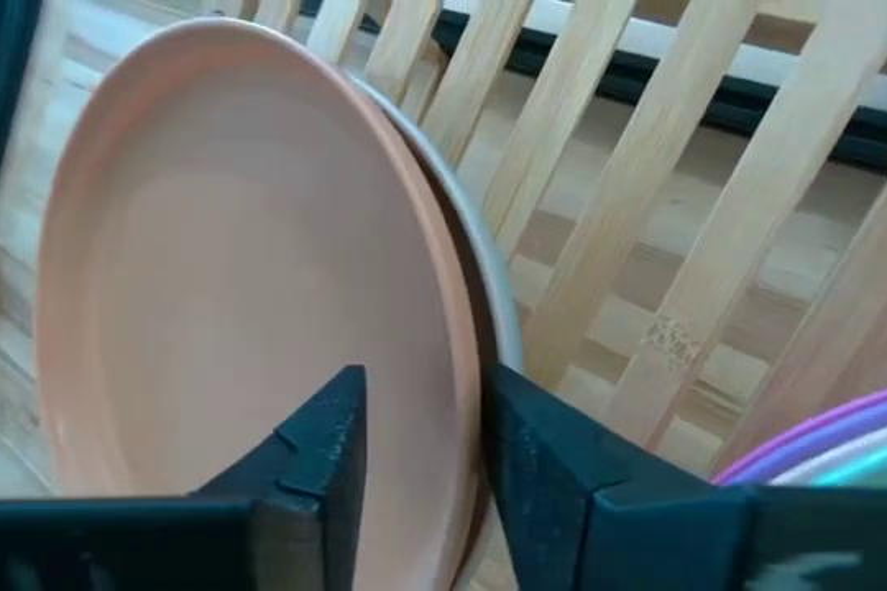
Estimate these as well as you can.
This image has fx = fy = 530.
> Looking down from my wrist, is the greyish plate at x=493, y=312 off to my left? Format: JSON
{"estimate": false}
> How far does the camera sit from the greyish plate at x=493, y=312? (in centimeters) Format: JSON
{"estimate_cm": 11.0}
> Vertical offset of the greyish plate at x=493, y=312 w.r.t. gripper axis, gripper frame. (in centimeters) Format: JSON Positive means down.
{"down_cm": -1.4}
